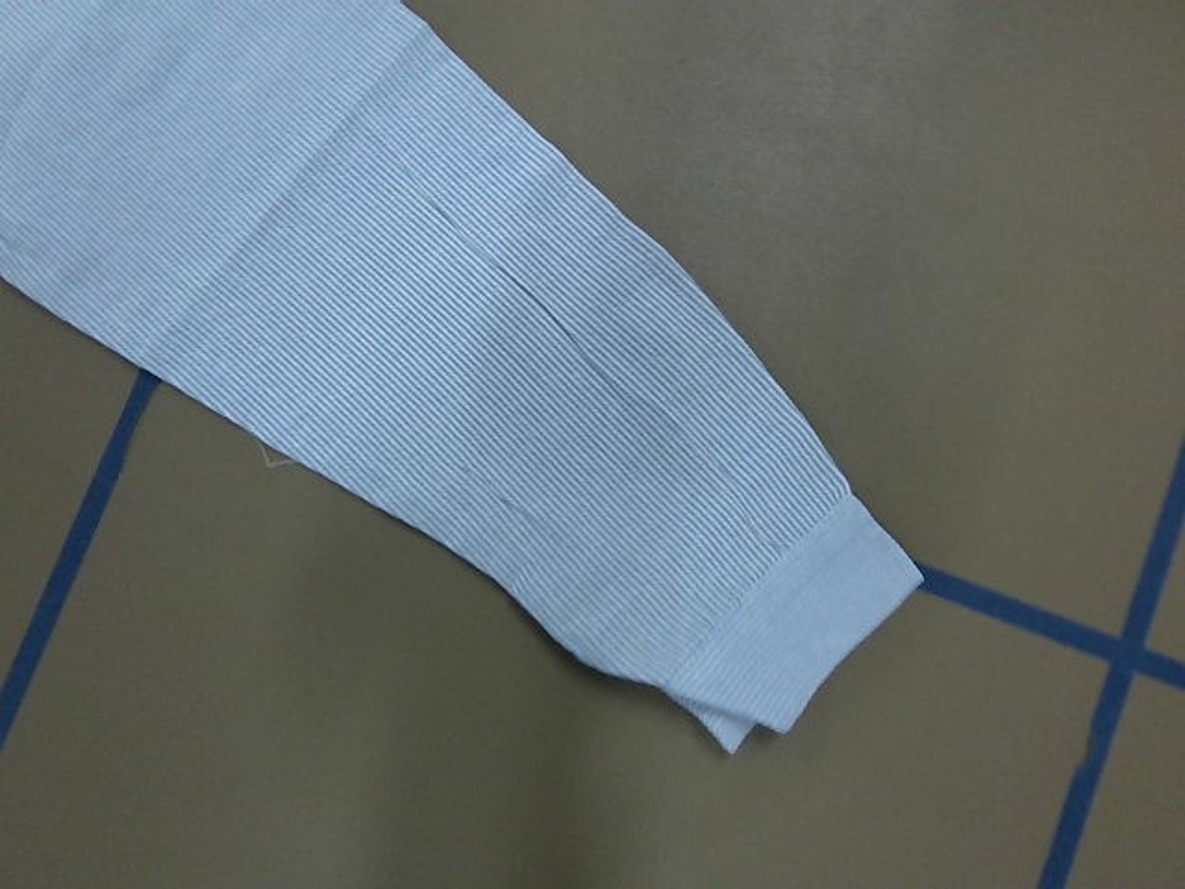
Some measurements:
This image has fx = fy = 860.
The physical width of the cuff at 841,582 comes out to 1.7 in.
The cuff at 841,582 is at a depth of 13.1 in.
